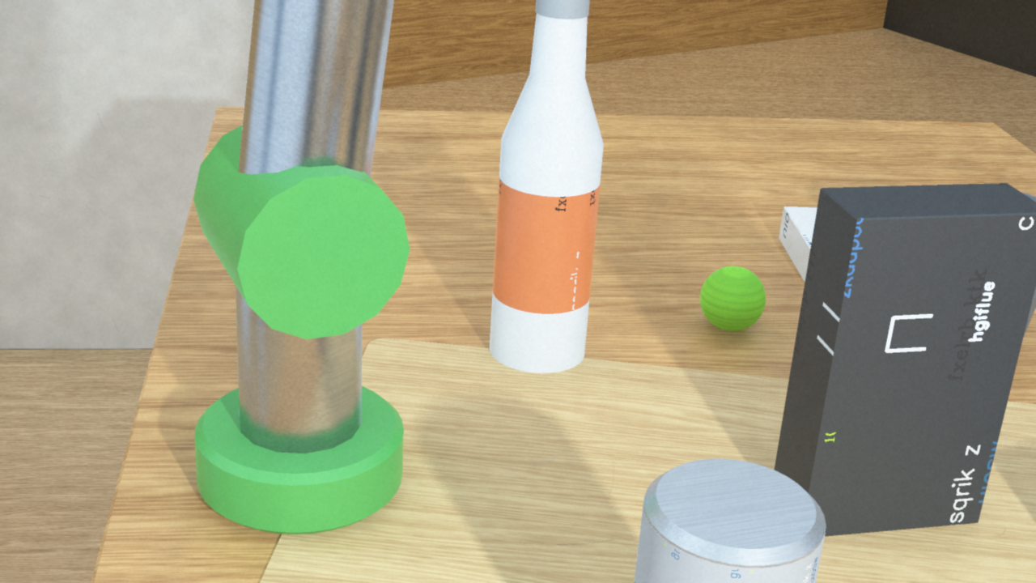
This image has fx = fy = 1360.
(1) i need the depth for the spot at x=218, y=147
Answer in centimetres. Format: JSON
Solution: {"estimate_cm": 65.3}
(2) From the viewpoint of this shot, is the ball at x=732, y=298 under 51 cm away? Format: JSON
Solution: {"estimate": false}
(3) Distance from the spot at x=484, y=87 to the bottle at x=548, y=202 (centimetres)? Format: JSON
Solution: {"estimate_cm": 299.3}
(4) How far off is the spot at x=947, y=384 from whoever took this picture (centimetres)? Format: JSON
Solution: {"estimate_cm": 66.1}
